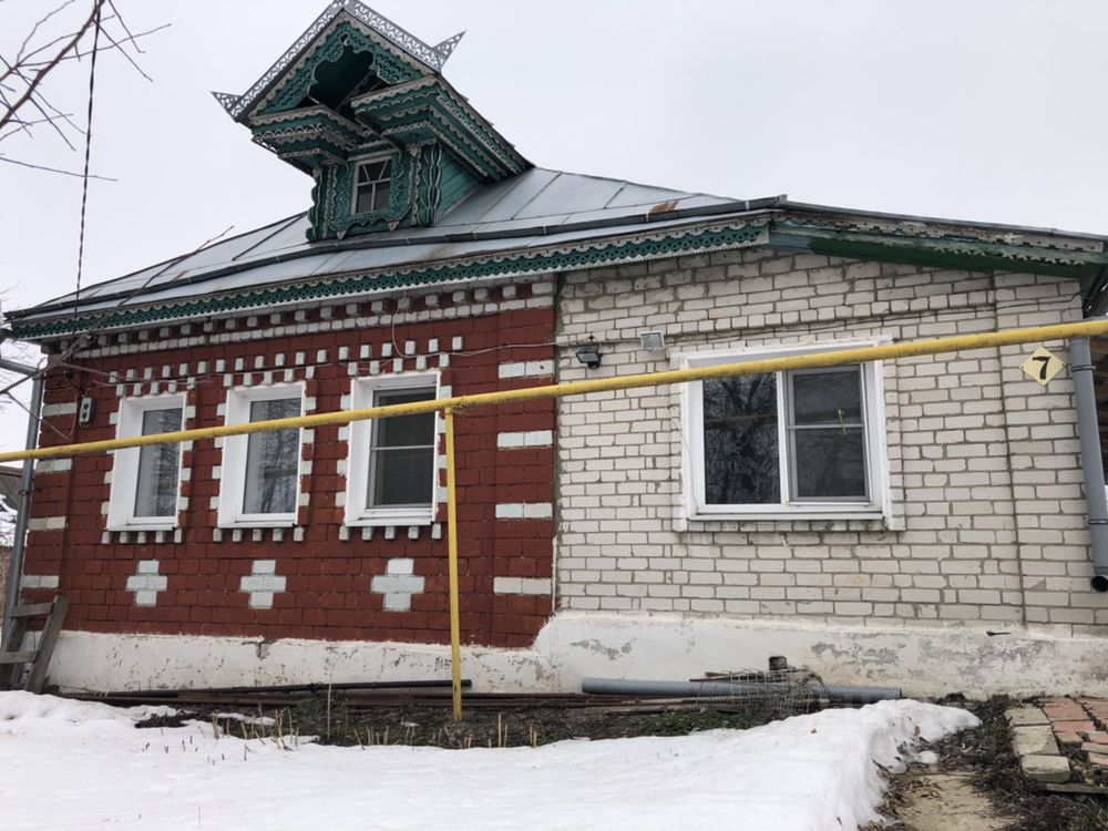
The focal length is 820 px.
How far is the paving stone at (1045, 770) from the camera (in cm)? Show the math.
Edge pixels: (1021, 768), (1070, 768)
Physical span: about 21.0 cm
Span in the image = 1070 - 1021 = 49 px
Depth = focal length * physical span / span in the image = 820 * 21.0 / 49 = 351.4 cm
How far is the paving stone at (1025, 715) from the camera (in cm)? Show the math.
Edge pixels: (1005, 716), (1045, 714)
Physical span: about 22.1 cm
Span in the image = sqrt((1045 - 1005)^2 + (716 - 714)^2) = 40 px
Depth = focal length * physical span / span in the image = 820 * 22.1 / 40 = 453.1 cm
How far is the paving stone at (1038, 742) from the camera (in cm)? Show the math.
Edge pixels: (1012, 741), (1056, 740)
Physical span: about 21.1 cm
Span in the image = sqrt((1056 - 1012)^2 + (741 - 740)^2) = 44 px
Depth = focal length * physical span / span in the image = 820 * 21.1 / 44 = 393.2 cm
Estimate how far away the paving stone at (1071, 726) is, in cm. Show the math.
Edge pixels: (1052, 727), (1096, 727)
Physical span: about 21.9 cm
Span in the image = 1096 - 1052 = 44 px
Depth = focal length * physical span / span in the image = 820 * 21.9 / 44 = 408.1 cm
